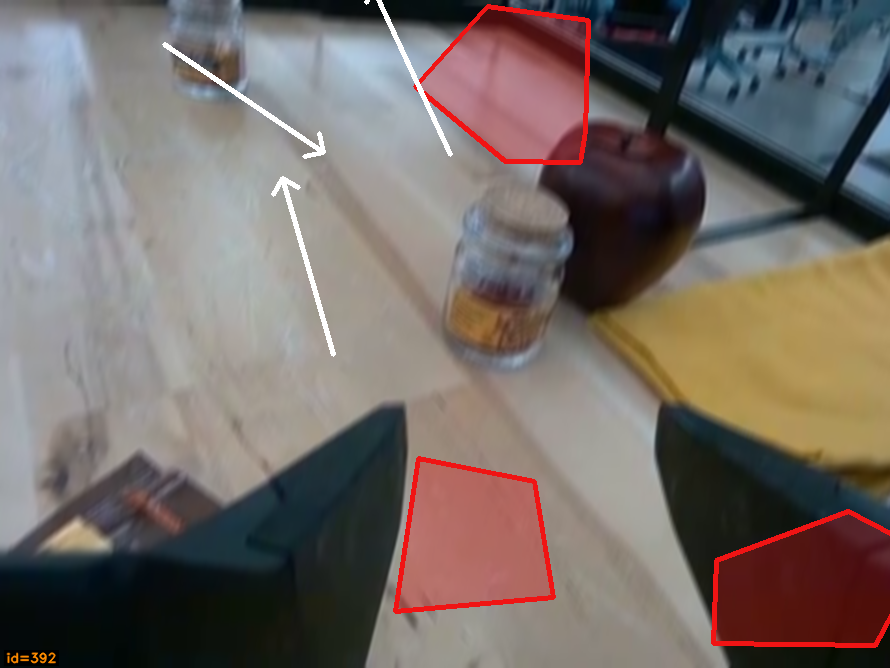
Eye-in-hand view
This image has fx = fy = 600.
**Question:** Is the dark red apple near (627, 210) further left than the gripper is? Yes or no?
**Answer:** no

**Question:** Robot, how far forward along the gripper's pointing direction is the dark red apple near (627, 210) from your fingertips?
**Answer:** 0.129 m

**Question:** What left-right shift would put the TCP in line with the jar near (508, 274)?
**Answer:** 0.002 m left

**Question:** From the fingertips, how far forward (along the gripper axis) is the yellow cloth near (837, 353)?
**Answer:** 0.154 m

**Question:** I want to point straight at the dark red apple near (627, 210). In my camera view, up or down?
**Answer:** up

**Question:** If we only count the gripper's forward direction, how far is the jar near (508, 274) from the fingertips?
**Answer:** 0.102 m

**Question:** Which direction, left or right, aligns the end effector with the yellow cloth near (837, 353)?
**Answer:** right

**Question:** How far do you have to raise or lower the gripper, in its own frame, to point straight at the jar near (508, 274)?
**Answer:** 0.002 m up

